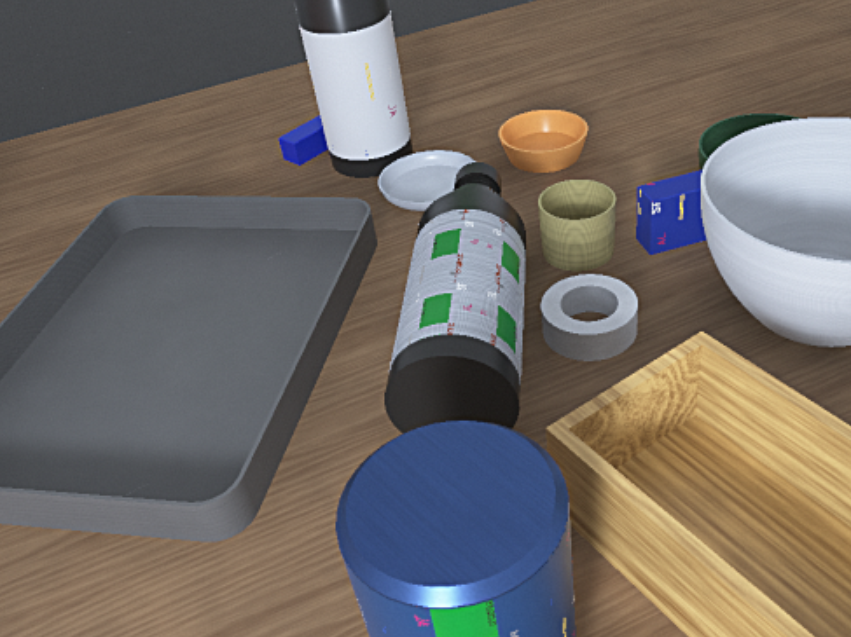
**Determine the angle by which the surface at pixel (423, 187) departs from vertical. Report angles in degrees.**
90

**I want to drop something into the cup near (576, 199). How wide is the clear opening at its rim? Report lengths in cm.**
4.4

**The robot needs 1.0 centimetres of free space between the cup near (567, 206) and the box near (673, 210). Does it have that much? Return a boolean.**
true

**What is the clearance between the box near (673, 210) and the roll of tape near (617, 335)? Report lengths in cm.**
5.2

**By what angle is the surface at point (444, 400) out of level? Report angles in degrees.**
90

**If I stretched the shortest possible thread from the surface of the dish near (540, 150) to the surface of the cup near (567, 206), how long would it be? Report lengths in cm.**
7.0

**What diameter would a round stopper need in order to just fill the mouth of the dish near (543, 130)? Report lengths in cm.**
6.1

